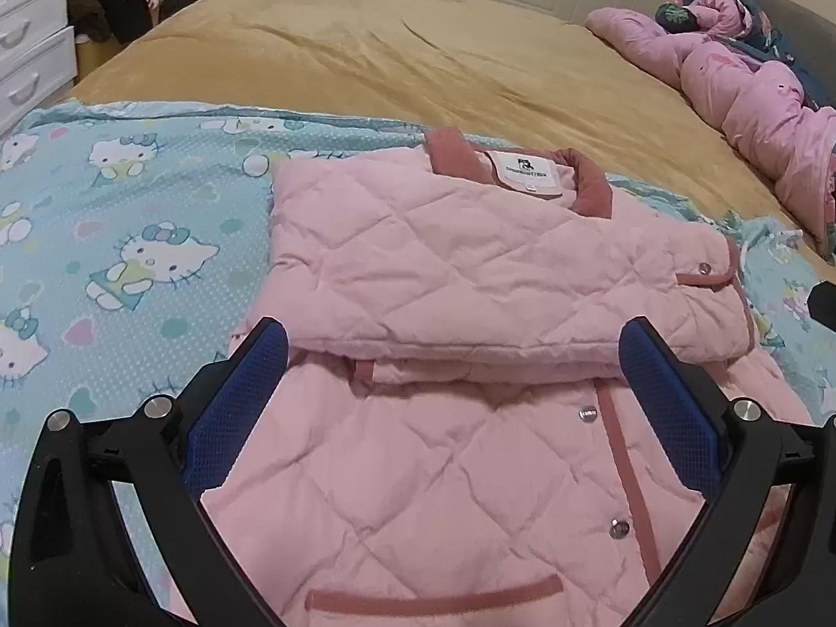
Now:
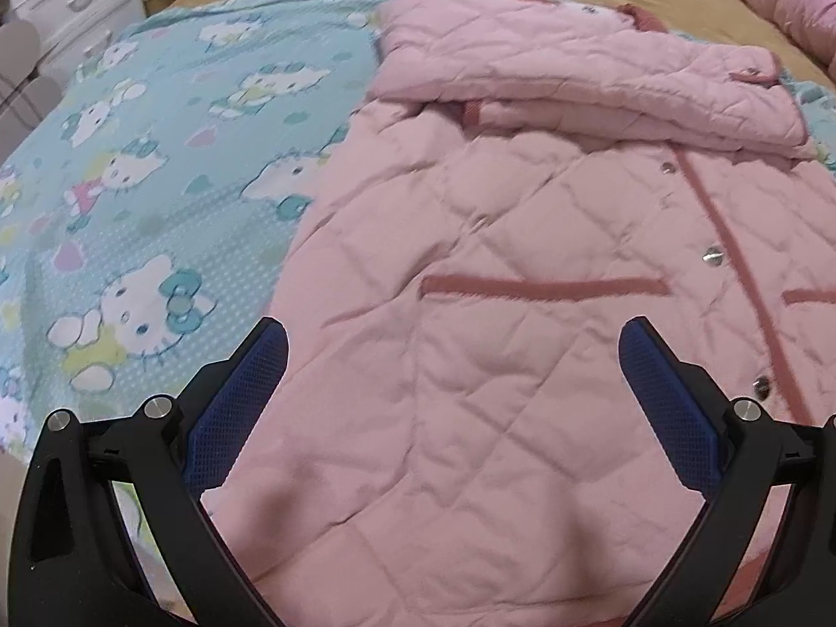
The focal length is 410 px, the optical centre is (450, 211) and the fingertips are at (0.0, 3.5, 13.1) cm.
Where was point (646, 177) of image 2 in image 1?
[559, 441]
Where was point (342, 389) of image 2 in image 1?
out of view
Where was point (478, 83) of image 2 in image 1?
[372, 344]
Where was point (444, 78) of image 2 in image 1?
[331, 335]
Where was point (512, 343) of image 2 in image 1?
out of view
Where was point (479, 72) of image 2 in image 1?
[373, 332]
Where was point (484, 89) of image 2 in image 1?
[378, 350]
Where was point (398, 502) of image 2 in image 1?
out of view
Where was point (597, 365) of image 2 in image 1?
out of view
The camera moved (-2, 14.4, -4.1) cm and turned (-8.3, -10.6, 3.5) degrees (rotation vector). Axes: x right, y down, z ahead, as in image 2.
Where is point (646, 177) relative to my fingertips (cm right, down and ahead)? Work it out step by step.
Same point in image 1: (559, 441)
Lens distortion: too large to triangulate
Depth by eye ≈ 29.0 cm
Right of the camera ≈ 15.2 cm
Down from the camera ≈ -2.6 cm
From the fingertips = (right, down, depth) - fingertips = (15.2, -2.6, 29.0) - (0.0, 3.5, 13.1) = (15.2, -6.1, 15.9) cm
Would closing now pinch that exact spot? no
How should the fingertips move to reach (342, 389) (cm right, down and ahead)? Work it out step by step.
Same point in image 1: out of view, so can't triangulate
Depth by eye ≈ 15.8 cm
Right of the camera ≈ -4.6 cm
Down from the camera ≈ 7.6 cm
From the fingertips = (right, down, depth) - fingertips = (-4.6, 7.6, 15.8) - (0.0, 3.5, 13.1) = (-4.6, 4.1, 2.7) cm
Would closing now pinch that exact spot? no
